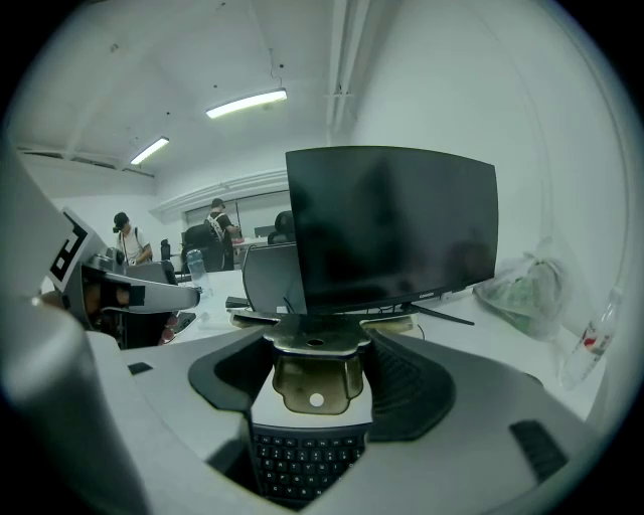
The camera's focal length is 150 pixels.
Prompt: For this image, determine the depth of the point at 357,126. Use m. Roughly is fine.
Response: around 2.07 meters

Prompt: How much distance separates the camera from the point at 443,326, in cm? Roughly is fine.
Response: around 35 centimeters

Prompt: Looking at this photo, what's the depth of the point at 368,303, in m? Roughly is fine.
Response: around 0.34 meters

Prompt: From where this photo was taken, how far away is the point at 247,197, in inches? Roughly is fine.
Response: around 134 inches

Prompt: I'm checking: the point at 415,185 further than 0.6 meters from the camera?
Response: no

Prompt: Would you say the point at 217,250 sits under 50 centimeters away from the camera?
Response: no

